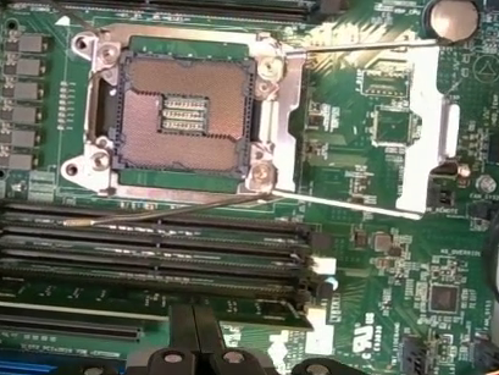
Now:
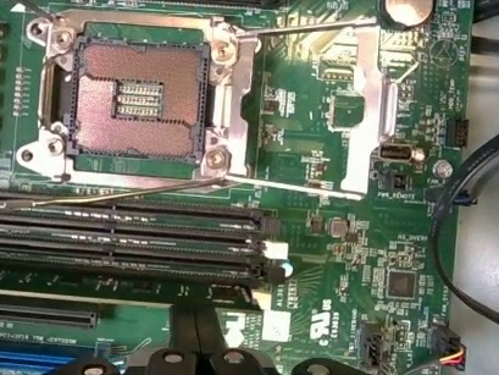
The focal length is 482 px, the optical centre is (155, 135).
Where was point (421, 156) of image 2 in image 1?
[467, 172]
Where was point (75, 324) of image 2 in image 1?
[119, 338]
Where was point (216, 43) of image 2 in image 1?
[262, 58]
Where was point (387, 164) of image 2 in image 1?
[432, 179]
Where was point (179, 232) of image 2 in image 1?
[224, 246]
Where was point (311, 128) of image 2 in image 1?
[355, 143]
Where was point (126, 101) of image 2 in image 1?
[171, 116]
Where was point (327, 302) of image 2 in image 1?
[370, 315]
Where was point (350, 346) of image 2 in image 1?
[393, 359]
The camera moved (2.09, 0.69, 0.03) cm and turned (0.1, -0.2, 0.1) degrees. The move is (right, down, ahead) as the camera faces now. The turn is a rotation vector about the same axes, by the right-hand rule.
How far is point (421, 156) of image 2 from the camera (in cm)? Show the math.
Same point in image 1: (467, 172)
Lens distortion: small
Without the rotation = (467, 172) rotated by (-0.1, 0.2, -0.1) degrees = (470, 172)
Disparity in x = 470 − 421 = 49 px
Pixels from centre = 470 − 155 = 315 px
Depth = (focal length × move right − pixels from centre × move ahead) ÷ disparity = (482 × 2.09 − 315 × 0.03) ÷ 49 = (1007.38 − 9.45) ÷ 49 = 997.93 ÷ 49 = 20.4 cm
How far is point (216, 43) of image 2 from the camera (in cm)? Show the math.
Same point in image 1: (262, 58)
Lens distortion: small
Without the rotation = (262, 58) rotated by (-0.1, 0.2, -0.1) degrees = (264, 59)
Disparity in x = 264 − 216 = 48 px
Pixels from centre = 264 − 155 = 109 px
Depth = (focal length × move right − pixels from centre × move ahead) ÷ disparity = (482 × 2.09 − 109 × 0.03) ÷ 48 = (1007.38 − 3.27) ÷ 48 = 1004.11 ÷ 48 = 20.9 cm
